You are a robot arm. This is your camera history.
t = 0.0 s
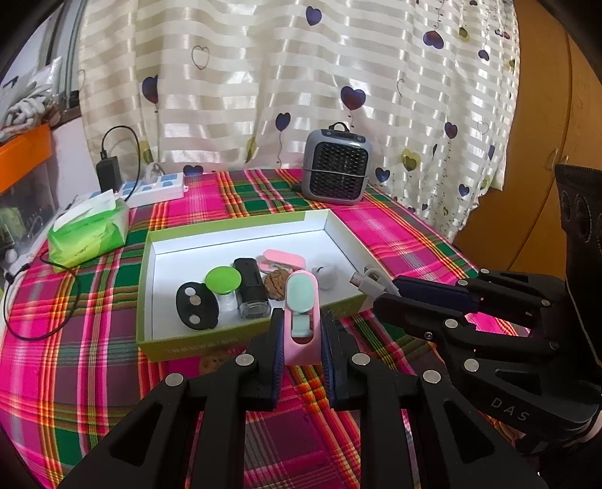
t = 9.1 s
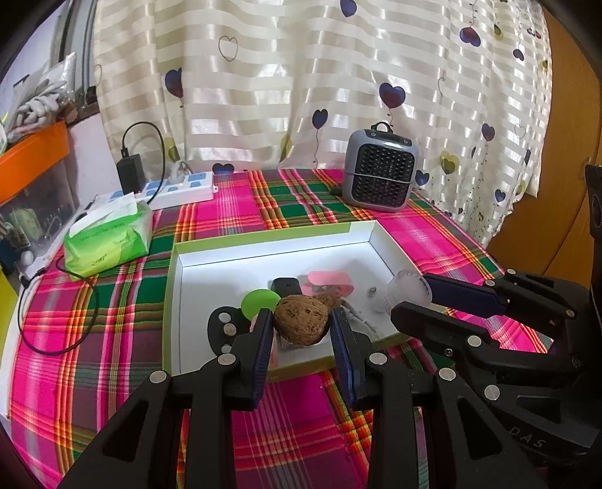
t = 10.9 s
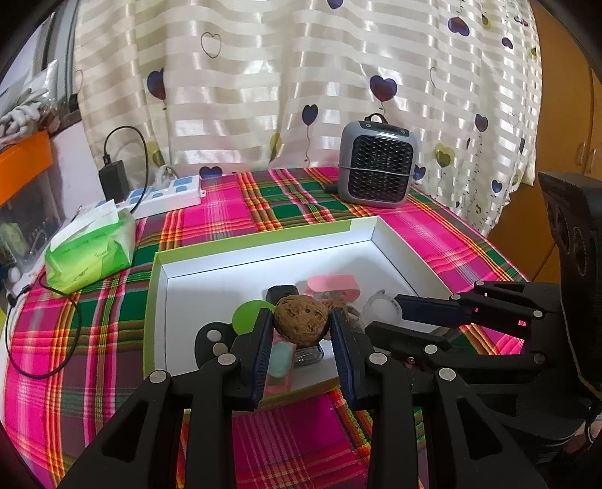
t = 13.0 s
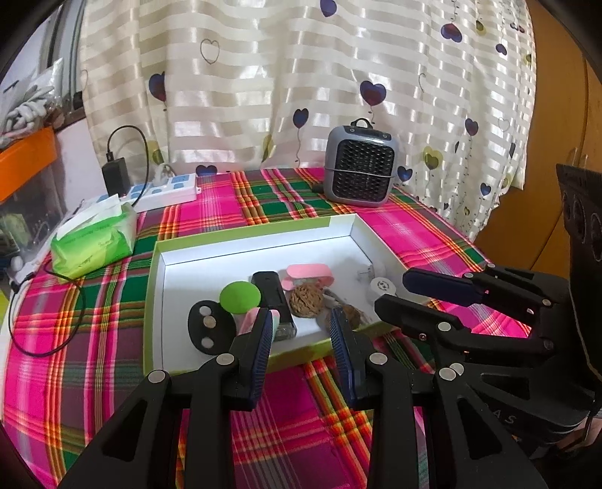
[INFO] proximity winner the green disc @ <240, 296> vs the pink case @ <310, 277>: green disc
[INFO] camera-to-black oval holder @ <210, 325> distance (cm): 16.0
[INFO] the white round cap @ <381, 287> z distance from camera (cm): 21.6
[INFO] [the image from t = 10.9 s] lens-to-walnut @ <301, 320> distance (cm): 10.9
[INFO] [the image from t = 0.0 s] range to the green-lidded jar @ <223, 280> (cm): 19.9
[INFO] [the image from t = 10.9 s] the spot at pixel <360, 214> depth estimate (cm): 33.6
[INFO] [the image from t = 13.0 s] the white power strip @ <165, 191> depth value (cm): 32.9
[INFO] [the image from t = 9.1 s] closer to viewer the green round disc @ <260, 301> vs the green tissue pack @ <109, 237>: green round disc
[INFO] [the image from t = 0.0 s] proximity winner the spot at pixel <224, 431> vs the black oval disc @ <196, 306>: spot at pixel <224, 431>
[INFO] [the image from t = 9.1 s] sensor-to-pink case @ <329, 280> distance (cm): 21.5
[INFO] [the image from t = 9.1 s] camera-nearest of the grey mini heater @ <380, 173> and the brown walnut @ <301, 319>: brown walnut
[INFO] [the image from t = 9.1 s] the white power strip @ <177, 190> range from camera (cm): 33.6
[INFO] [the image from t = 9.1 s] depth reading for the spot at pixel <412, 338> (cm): 19.7
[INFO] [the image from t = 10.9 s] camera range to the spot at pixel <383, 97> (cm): 41.1
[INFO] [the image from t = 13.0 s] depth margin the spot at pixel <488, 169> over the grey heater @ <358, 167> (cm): 24.8
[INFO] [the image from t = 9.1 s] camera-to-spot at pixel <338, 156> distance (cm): 49.4
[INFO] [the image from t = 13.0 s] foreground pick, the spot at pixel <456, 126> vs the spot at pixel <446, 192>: spot at pixel <456, 126>
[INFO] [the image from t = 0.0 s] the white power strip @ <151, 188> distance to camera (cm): 34.0
